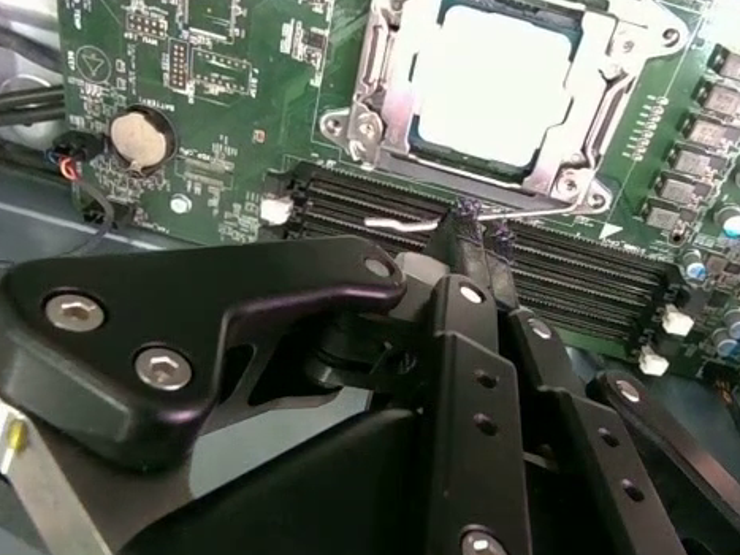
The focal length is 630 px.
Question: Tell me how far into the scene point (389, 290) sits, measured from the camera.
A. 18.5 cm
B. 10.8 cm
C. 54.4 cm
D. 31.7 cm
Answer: B.

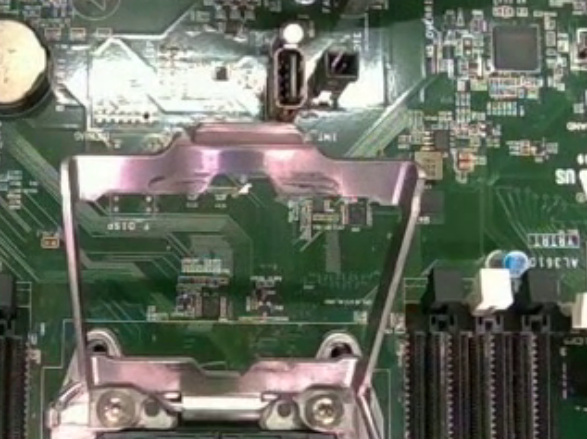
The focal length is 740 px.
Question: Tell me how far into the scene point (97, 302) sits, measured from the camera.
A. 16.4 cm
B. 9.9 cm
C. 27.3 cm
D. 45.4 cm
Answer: A.

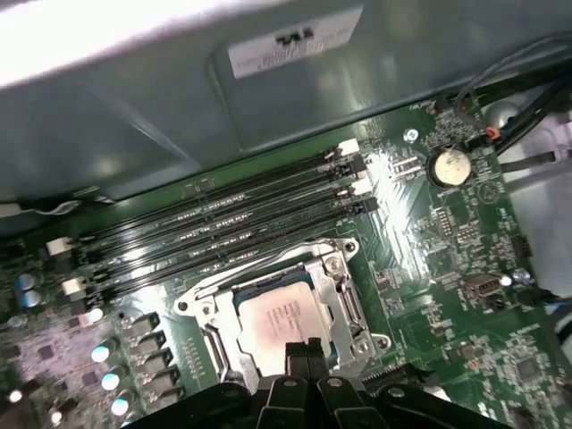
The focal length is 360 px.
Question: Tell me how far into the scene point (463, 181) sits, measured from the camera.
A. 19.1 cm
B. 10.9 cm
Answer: A.

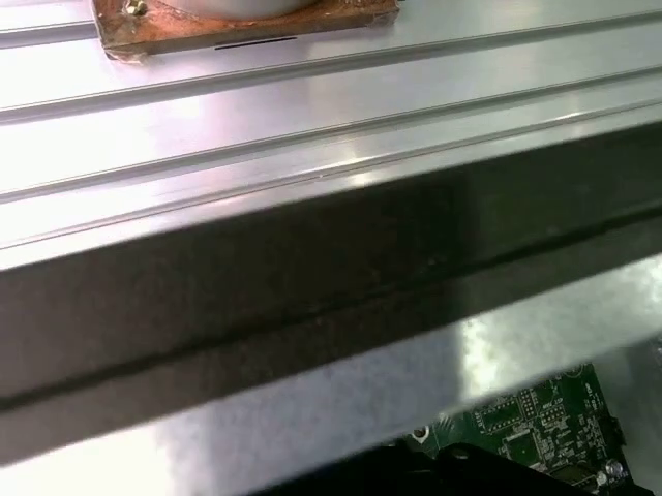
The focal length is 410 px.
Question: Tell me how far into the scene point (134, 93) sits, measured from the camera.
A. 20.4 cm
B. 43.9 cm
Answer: A.

